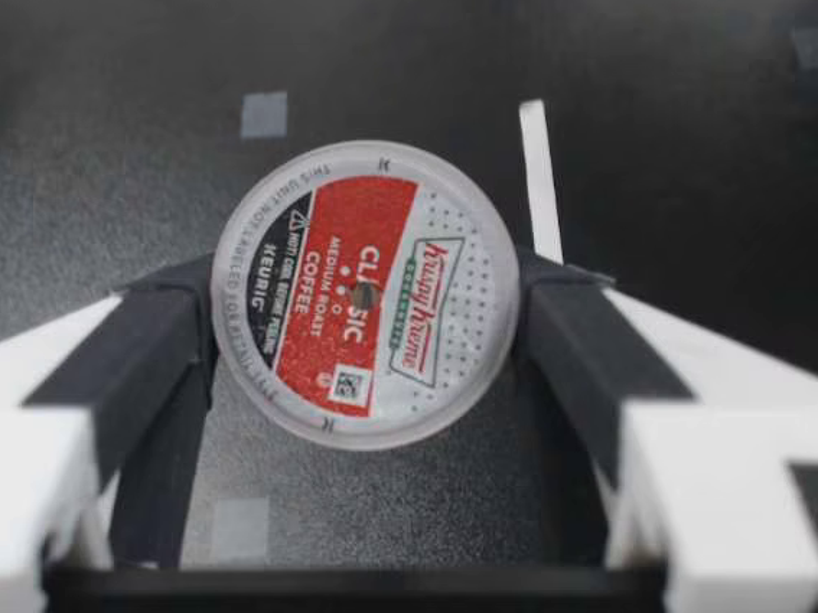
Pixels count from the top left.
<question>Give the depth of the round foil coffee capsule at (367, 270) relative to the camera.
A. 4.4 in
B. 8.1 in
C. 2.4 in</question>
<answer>A</answer>
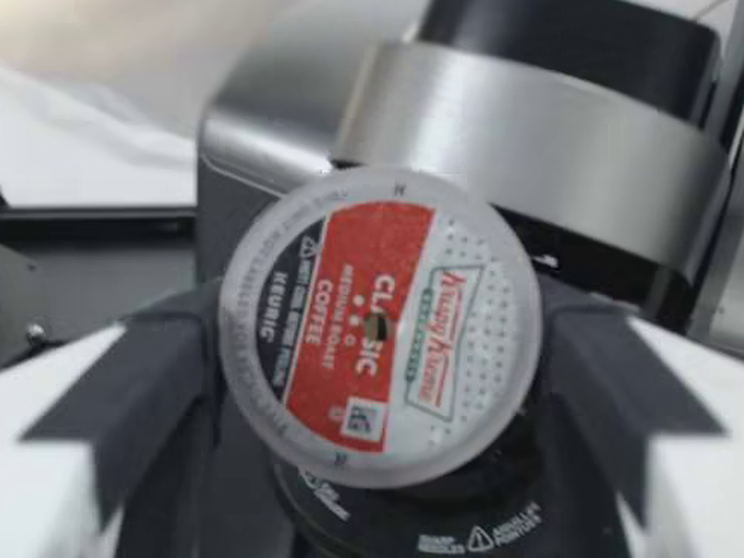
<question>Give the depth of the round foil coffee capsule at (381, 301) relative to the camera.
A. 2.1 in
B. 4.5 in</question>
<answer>B</answer>
